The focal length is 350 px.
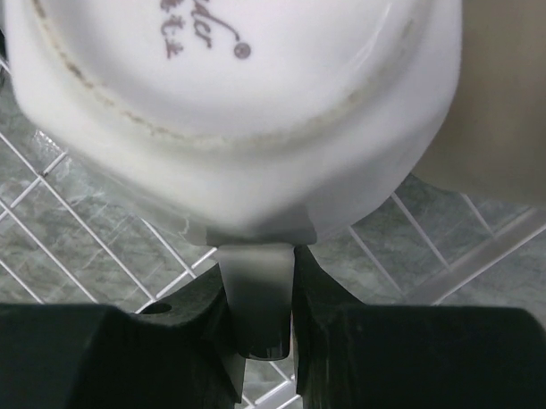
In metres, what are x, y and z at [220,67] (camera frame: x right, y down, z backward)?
(-0.009, -0.024, -0.060)

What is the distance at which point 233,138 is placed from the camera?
60 millimetres

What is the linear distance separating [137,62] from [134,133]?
0.012 meters

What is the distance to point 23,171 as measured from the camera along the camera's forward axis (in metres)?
0.225

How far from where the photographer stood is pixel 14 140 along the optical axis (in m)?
0.220

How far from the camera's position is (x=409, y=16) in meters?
0.059

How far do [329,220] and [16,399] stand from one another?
0.226 ft

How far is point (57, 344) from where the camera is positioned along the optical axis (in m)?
0.033

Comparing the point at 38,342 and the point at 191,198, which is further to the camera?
the point at 191,198

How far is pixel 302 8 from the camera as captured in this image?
5.9cm

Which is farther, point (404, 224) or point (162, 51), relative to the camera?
point (404, 224)

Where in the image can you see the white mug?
(232, 95)

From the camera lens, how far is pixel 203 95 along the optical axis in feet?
0.199

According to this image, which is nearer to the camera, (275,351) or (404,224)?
(275,351)

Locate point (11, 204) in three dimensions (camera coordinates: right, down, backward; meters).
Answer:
(-0.170, 0.000, -0.231)

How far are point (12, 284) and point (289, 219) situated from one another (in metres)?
0.253

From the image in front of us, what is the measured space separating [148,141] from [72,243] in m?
0.207

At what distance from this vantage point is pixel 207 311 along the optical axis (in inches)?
2.88
